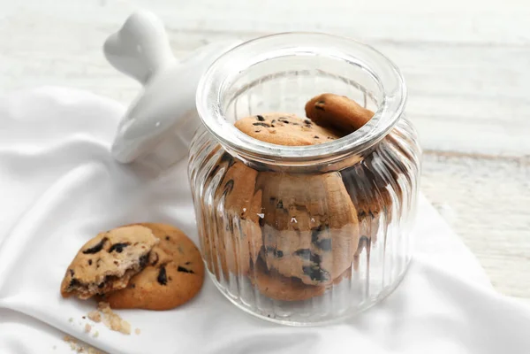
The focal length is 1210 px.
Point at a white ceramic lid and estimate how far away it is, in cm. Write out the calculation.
Position in the image: (160, 90)
Edges: (153, 14), (158, 163)
Apparent size = √((158 − 153)² + (163 − 14)²) = 149 px
True size ≈ 7.9 cm
Depth = focal length × true size / apparent size = 1210 × 7.9 / 149 = 64.2 cm
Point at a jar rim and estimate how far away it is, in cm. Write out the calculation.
Position in the image: (300, 48)
Edges: (196, 97), (405, 92)
Apparent size = √((405 − 196)² + (97 − 92)²) = 209 px
True size ≈ 10.0 cm
Depth = focal length × true size / apparent size = 1210 × 10.0 / 209 = 57.9 cm
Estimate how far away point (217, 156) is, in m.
0.589
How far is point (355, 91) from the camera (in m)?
0.613
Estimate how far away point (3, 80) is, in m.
0.773
